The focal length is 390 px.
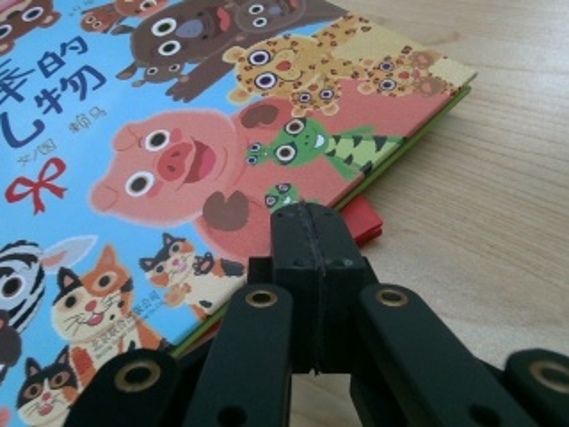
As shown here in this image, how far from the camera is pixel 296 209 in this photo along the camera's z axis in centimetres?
9.5

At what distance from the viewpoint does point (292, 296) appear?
0.074 meters

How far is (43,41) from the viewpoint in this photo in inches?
7.16

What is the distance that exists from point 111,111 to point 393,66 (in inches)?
4.26

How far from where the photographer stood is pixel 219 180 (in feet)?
0.381

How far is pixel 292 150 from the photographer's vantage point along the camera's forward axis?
12.5 cm

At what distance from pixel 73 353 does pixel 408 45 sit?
0.480 ft

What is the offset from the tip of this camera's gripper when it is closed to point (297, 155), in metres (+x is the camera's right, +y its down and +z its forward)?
(-0.001, -0.025, 0.009)

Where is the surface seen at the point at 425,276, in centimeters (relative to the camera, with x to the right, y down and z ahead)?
(4.3, 1.9, 11.9)

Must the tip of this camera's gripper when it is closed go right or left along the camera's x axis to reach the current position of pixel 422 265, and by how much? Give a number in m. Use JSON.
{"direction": "right", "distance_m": 0.038}

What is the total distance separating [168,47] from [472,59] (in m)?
0.127

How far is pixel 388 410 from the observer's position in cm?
6.3

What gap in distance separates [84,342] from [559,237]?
142 millimetres

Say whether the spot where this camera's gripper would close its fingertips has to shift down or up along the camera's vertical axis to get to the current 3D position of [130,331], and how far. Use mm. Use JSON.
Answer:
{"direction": "down", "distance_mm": 26}

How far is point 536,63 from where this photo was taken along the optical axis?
153 millimetres

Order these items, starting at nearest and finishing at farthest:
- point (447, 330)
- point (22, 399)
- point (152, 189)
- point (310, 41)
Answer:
point (447, 330)
point (22, 399)
point (152, 189)
point (310, 41)

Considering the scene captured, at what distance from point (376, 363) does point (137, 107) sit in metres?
0.128

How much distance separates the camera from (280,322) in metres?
0.062

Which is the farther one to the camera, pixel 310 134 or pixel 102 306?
pixel 310 134

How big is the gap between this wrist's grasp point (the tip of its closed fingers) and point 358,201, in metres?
0.024

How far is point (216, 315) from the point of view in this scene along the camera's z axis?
90 millimetres

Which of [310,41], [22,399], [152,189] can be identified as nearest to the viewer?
[22,399]

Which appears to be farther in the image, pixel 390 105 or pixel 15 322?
pixel 390 105

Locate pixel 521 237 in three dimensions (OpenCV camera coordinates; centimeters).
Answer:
(7.3, 0.7, 12.0)

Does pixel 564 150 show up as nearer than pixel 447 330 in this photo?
No

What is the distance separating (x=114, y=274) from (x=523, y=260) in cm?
12.2

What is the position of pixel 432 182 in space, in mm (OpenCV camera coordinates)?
(51, -11, 135)
